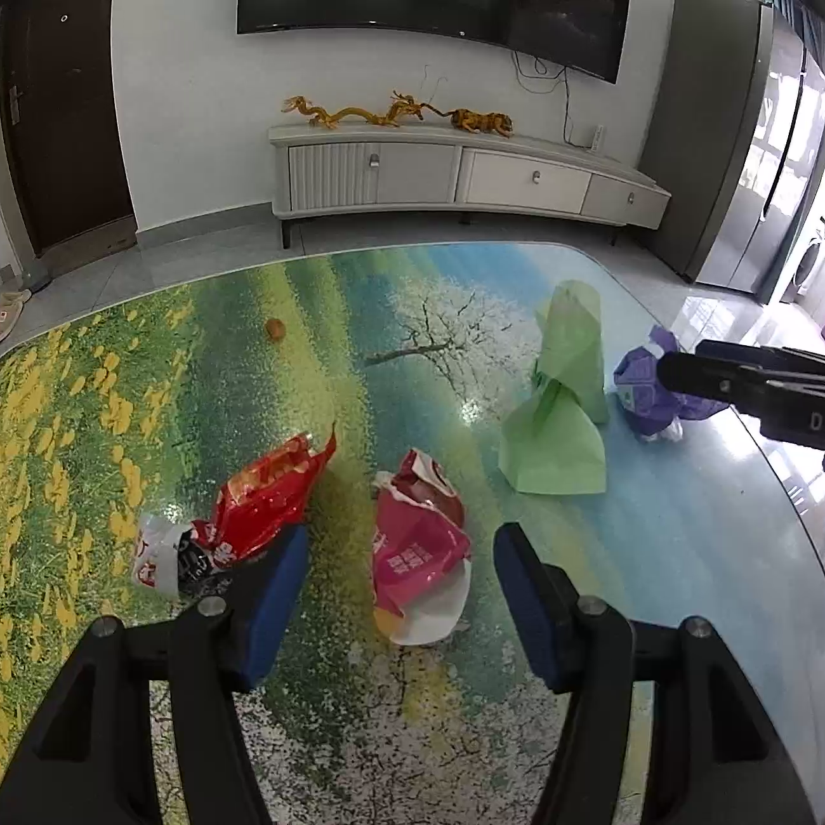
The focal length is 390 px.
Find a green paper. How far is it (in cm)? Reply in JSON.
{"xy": [550, 448], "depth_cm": 16.5}
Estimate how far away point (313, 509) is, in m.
0.16
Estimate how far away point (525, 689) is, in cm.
11.6
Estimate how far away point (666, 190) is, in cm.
139.4
